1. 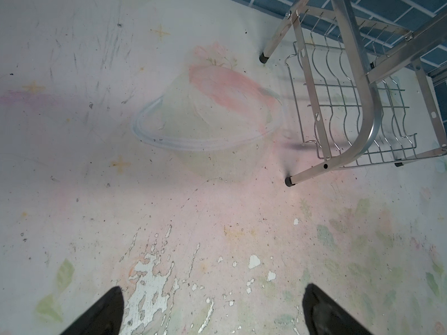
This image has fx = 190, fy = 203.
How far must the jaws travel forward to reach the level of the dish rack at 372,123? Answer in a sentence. In the pointing direction, the distance still to close between the jaws and the dish rack at 372,123 is 13.5 cm.
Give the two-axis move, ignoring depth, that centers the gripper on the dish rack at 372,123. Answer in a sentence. In the plane normal to the approach direction, the tool must move to align with the dish rack at 372,123 by 16.3 cm to the right and 5.0 cm up.
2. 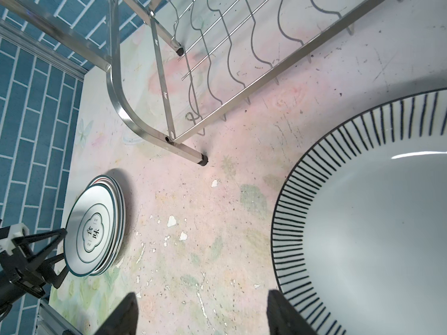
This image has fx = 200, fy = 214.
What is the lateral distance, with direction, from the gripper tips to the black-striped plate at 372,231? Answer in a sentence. Centering the tool tip on the black-striped plate at 372,231 calls for a sideways translation of 14.8 cm to the right.
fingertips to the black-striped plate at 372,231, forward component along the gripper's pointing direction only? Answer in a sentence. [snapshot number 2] Depth-wise, along the approach, the black-striped plate at 372,231 lies in front of the fingers by 7.5 cm.
